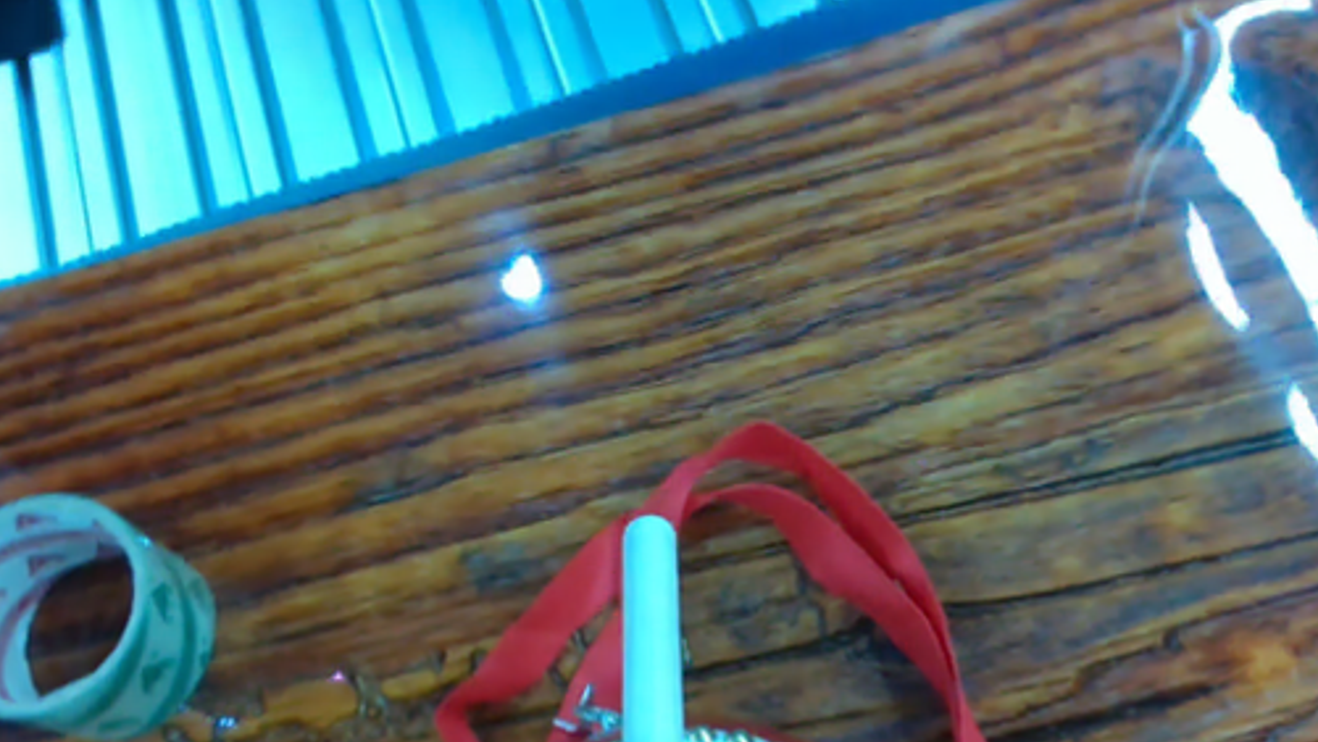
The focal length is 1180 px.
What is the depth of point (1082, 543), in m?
0.496
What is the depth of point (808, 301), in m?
0.544
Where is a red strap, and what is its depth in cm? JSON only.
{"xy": [856, 553], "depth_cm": 48.4}
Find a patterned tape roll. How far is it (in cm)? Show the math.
Pixel: (56, 532)
Edge pixels: (47, 727), (96, 503)
Apparent span = √((96 − 47)² + (727 − 503)²) = 229 px
Physical span ≈ 8.6 cm
Distance = focal length × physical span ÷ apparent span = 1180 × 8.6 ÷ 229 = 44.3 cm
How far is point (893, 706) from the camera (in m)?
0.478
